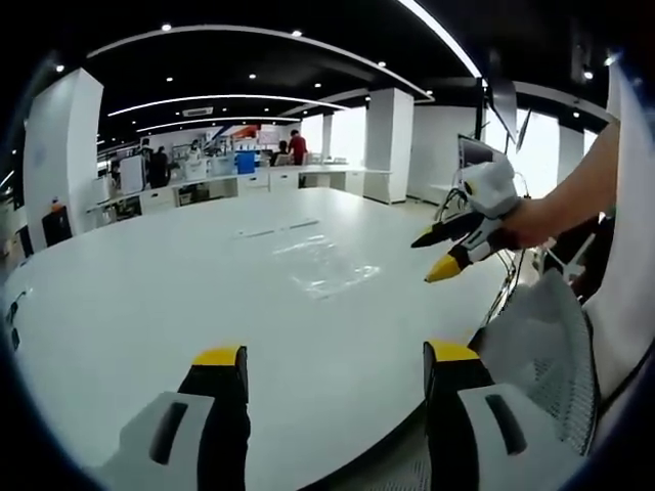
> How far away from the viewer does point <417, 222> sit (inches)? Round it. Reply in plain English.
Relative to the camera, point <417, 222> sits at a depth of 32 in.
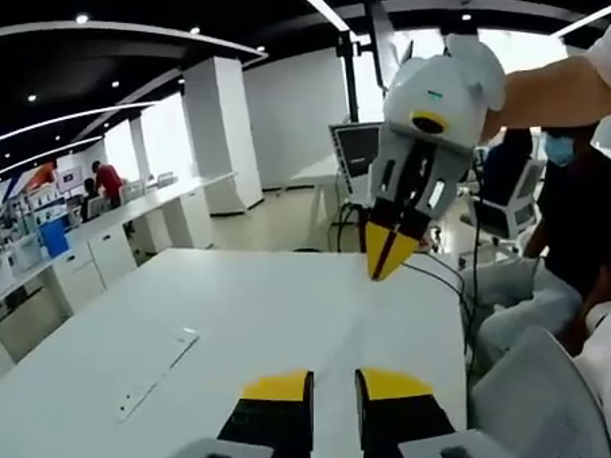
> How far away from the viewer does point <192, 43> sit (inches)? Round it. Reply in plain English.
Relative to the camera, point <192, 43> sits at a depth of 127 in.
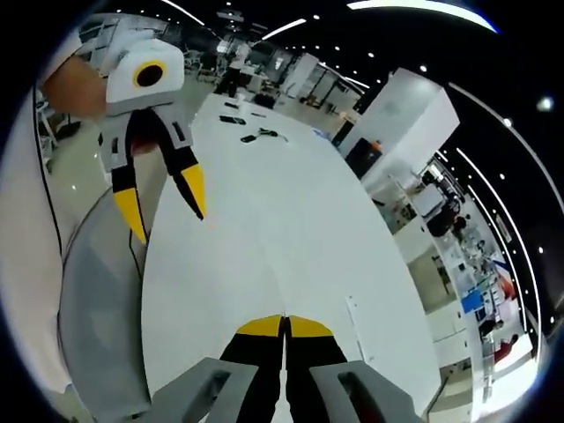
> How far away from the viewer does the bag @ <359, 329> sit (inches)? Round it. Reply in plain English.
Relative to the camera, the bag @ <359, 329> sits at a depth of 20 in.
